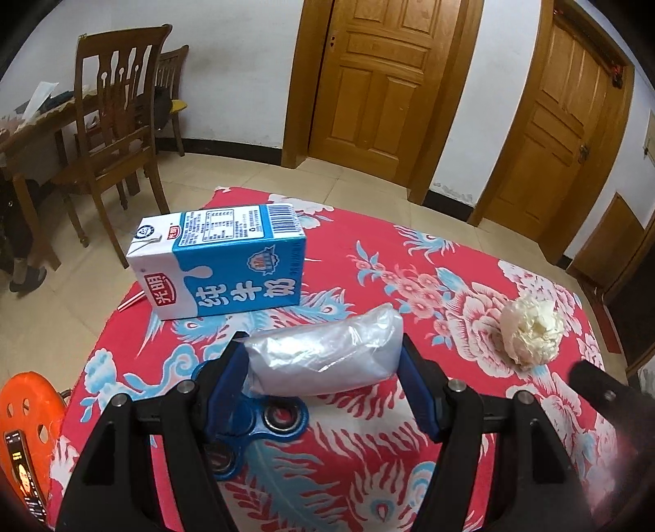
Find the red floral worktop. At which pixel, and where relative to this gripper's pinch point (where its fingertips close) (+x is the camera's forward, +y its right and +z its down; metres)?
(369,471), offset (-0.023, 0.025, 0.078)

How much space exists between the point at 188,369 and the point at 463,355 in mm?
200

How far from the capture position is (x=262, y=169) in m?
1.556

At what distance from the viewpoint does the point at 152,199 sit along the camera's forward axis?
118.2 centimetres

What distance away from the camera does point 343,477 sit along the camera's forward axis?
0.104m

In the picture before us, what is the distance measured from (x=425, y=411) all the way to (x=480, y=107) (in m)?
1.584

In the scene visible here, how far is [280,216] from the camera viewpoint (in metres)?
0.149

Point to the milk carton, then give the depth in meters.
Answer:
(221,262), 0.135 meters

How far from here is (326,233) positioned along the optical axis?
250 mm

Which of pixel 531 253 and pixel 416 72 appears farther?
pixel 531 253

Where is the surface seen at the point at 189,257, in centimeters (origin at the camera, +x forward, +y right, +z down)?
(12.4, -7.4, -0.8)

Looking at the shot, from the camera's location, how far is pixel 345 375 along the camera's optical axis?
9.7 cm

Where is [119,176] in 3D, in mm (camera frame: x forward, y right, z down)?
(685, -798, -367)

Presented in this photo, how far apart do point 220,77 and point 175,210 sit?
3.208ft

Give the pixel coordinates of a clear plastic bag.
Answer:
(328, 356)

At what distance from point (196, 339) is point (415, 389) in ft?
0.450

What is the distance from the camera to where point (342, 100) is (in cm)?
142.2

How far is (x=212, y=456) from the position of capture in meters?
0.094

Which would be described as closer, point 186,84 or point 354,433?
point 354,433
